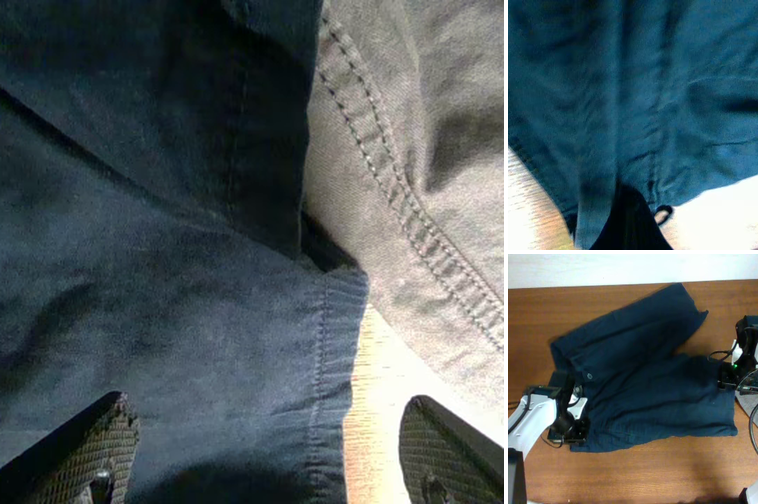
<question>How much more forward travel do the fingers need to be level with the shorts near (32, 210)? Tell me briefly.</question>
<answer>Roughly 5.2 centimetres ahead of the tips.</answer>
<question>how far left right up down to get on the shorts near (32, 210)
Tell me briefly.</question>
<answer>It needs 6.8 centimetres left and 2.7 centimetres up.</answer>
